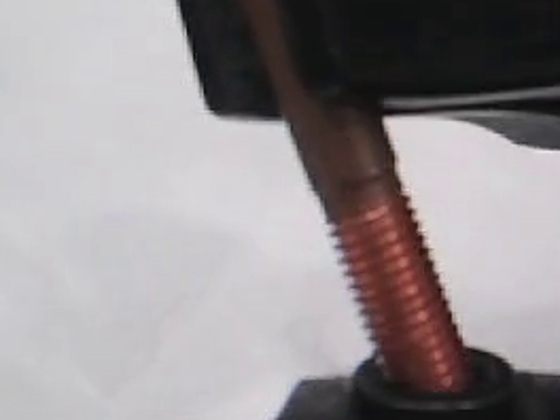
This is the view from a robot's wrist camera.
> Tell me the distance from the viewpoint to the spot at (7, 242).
50.0cm
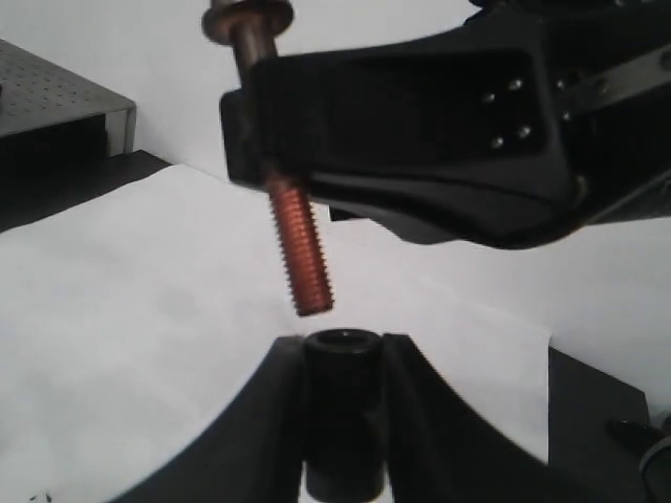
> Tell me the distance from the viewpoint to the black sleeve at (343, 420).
10.4cm
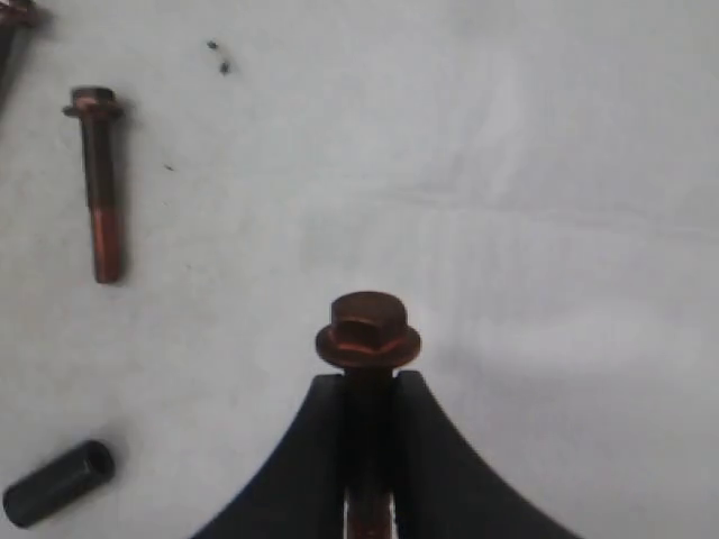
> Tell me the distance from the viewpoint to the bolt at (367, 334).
9.6cm
